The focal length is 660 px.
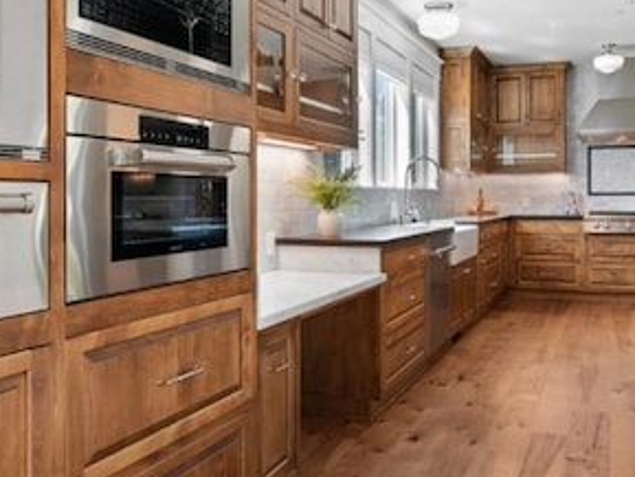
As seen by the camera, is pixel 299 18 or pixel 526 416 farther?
pixel 526 416

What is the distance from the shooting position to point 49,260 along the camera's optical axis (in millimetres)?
1377

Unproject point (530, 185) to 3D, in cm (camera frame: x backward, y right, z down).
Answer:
(-761, 254, -63)

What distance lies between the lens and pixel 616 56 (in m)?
6.27

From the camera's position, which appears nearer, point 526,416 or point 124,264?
point 124,264

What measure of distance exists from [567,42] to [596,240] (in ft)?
6.75

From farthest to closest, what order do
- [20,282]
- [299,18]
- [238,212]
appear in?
1. [299,18]
2. [238,212]
3. [20,282]

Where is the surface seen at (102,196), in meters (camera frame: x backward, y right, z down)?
(-1.49, -0.47, -0.10)

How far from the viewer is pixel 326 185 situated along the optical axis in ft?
11.9

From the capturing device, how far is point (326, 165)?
4.17m

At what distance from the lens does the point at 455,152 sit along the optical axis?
659cm

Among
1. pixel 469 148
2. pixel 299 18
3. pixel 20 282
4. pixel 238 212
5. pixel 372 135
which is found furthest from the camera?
pixel 469 148

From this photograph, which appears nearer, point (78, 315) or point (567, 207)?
point (78, 315)

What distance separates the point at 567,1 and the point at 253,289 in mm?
3971

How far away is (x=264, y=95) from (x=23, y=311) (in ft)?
4.71

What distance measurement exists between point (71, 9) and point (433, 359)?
358cm

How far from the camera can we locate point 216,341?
194cm

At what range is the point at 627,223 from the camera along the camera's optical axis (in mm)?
6517

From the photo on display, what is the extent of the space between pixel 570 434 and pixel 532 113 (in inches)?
194

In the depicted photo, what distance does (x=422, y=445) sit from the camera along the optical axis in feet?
10.0

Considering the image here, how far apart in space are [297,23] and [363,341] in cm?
160

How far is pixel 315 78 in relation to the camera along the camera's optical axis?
9.61 feet

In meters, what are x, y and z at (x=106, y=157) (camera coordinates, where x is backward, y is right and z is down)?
(-1.50, -0.46, -0.19)
